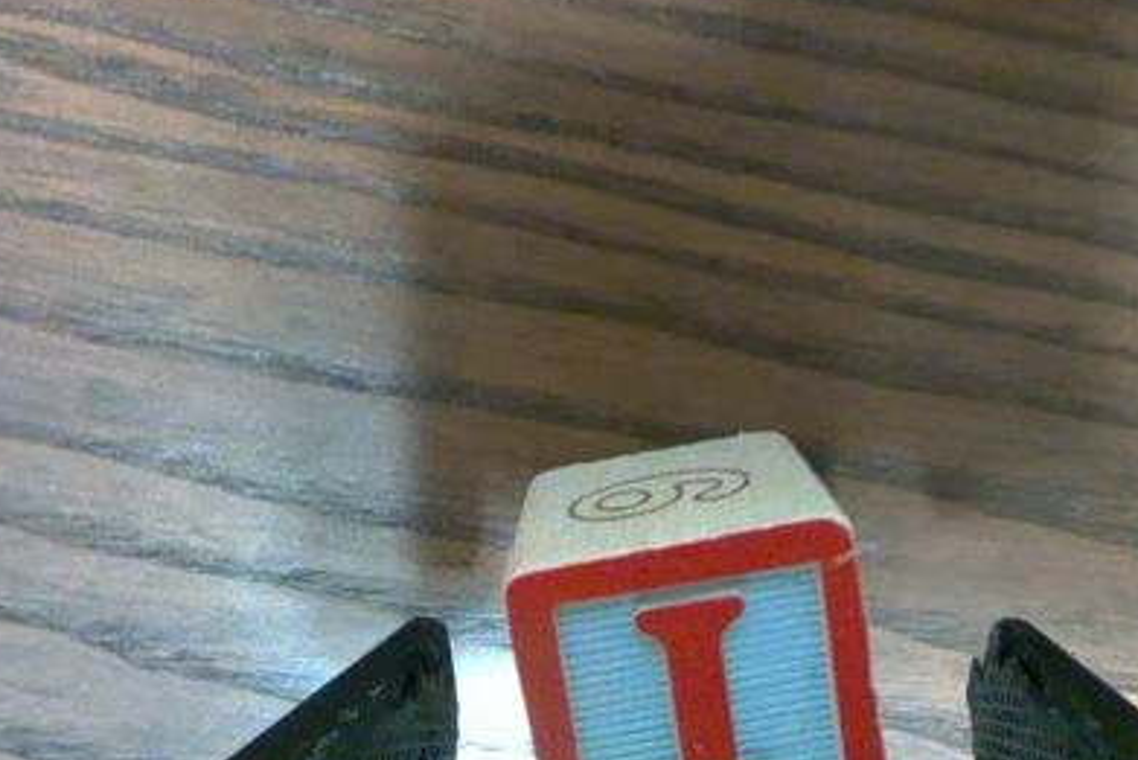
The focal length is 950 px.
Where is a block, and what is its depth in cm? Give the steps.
Position in the image: (682, 589)
Endpoints: (524, 684), (862, 622)
Span in the image = √((862 − 524)² + (684 − 622)²) = 344 px
Real span ≈ 2.9 cm
Depth = focal length × real span / span in the image = 950 × 2.9 / 344 = 8.0 cm
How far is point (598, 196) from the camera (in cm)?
10.3
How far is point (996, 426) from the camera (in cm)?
11.1
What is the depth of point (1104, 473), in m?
0.11
